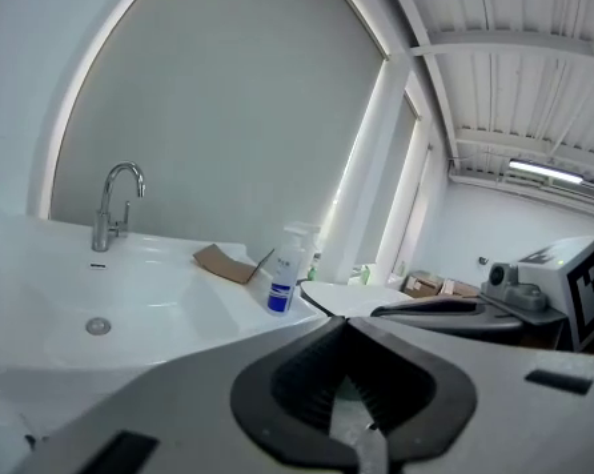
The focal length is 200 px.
[request] is the surface at (x=394, y=212) behind the surface at (x=268, y=237) depth-wise
Yes or no?
[reply] Yes
[request] From this vantage point, how far off is the surface at (x=393, y=252)? Round it.
[reply] 2.2 metres
[request] Depth check: is the surface at (x=510, y=139) in front of the surface at (x=349, y=68) from the camera's point of view? Yes or no?
[reply] No
[request] Let me know the depth of the surface at (x=281, y=87). Round it.
[reply] 0.9 metres
[request] Find the distance between the surface at (x=493, y=121) and the camera. Round it.
[reply] 1.7 metres
[request] distance the surface at (x=493, y=121) and the surface at (x=349, y=68)
Round it.
[reply] 2.4 metres
